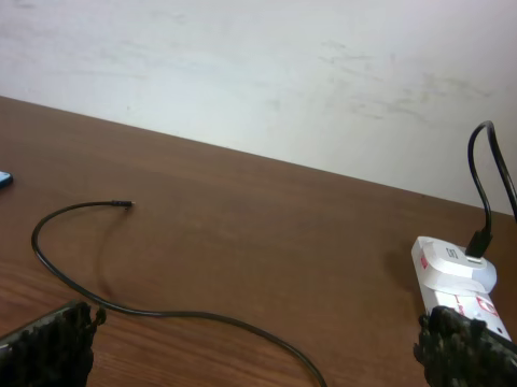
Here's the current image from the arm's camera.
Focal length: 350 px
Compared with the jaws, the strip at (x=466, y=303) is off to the right.
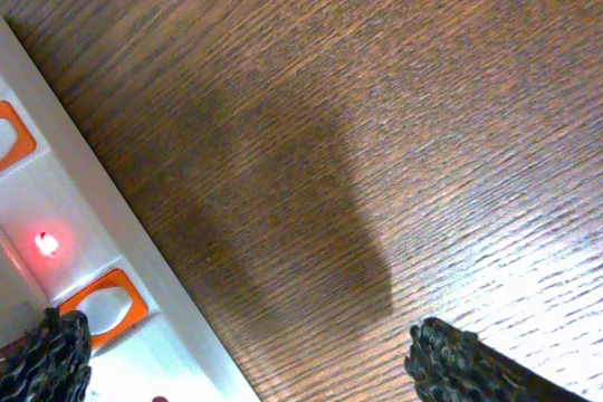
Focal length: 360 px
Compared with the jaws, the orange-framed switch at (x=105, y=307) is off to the left.
